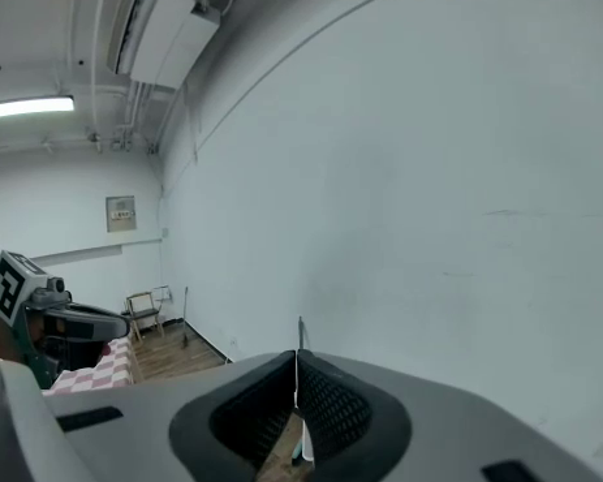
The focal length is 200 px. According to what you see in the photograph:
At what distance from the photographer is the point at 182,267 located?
227.4 cm

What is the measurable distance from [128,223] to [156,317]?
4.933 feet

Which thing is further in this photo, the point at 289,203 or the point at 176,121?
the point at 176,121

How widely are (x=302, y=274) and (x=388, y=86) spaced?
2.718 ft

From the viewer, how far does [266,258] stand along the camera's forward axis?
1084 millimetres

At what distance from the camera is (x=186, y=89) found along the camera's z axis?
1.647 meters

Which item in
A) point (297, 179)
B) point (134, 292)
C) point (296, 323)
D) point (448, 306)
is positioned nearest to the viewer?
point (448, 306)

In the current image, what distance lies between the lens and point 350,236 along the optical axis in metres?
0.724

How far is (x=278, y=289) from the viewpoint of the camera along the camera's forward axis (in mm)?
1041

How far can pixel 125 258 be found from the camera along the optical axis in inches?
94.05

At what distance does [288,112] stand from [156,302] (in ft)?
10.807

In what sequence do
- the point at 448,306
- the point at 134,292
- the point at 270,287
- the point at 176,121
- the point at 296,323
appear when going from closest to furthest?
the point at 448,306
the point at 296,323
the point at 270,287
the point at 176,121
the point at 134,292

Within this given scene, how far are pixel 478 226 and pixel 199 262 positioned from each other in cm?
205.3

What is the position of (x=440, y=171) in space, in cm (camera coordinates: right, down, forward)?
(40.9, -21.1, 50.0)

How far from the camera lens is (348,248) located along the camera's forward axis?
734 mm

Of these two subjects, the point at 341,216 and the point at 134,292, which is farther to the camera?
the point at 134,292

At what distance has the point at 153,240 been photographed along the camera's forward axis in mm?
2707

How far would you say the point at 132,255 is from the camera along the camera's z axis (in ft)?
8.084

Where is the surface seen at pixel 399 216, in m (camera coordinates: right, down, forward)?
(0.314, -0.081, 0.598)

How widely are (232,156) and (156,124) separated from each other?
221.9cm

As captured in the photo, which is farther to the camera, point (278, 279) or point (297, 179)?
point (278, 279)

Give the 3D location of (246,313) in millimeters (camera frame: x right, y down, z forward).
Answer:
(-386, 507, 1299)

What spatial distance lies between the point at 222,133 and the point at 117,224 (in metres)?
2.441
